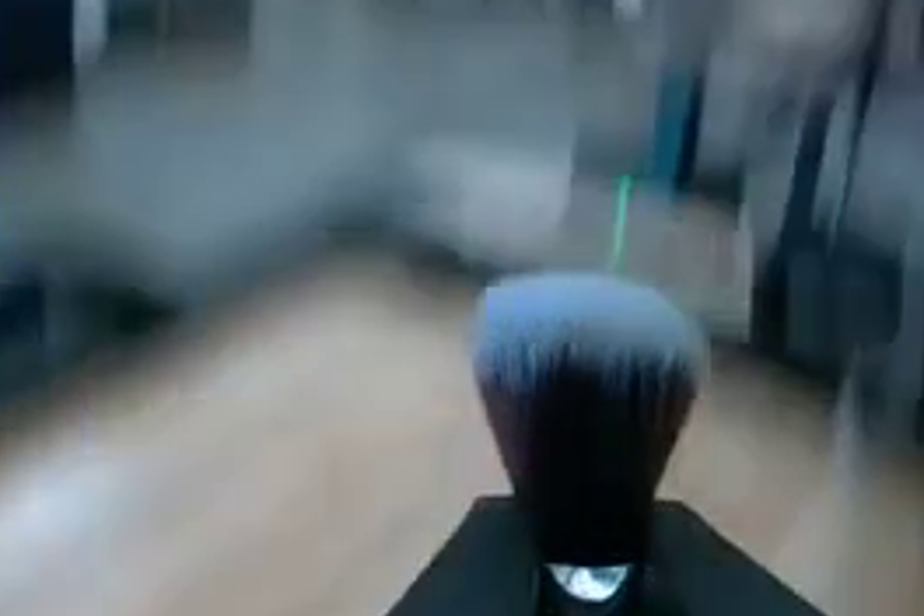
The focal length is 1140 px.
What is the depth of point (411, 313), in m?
0.753
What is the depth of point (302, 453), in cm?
56.6
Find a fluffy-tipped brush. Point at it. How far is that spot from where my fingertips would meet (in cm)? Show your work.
Where the fingertips would meet: pixel (600, 568), depth ≈ 11.0 cm
Fluffy-tipped brush: pixel (593, 351), depth ≈ 8.7 cm
Forward = object depth − fingertip depth = 8.7 − 11.0 = -2.3 cm
Right of the fingertips ≈ -0.3 cm
Down from the fingertips ≈ -2.0 cm
Total distance = √(forward² + right² + down²) = √((-2.3)² + (-0.3)² + (-2.0)²) = 3.1 cm
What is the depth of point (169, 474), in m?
0.532
